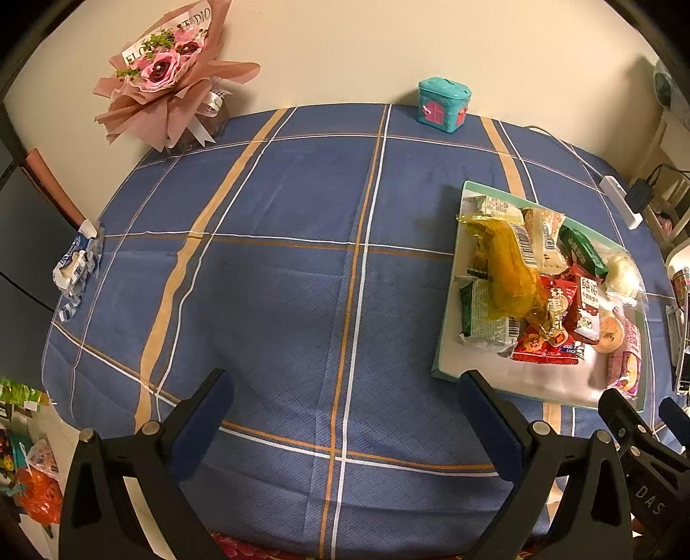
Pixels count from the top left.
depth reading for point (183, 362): 23.9 cm
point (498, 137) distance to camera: 36.6 cm
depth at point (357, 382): 21.8 cm
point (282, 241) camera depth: 29.4 cm
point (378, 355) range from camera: 22.7 cm
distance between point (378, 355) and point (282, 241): 16.6 cm
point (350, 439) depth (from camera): 19.6 cm
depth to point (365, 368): 22.3 cm
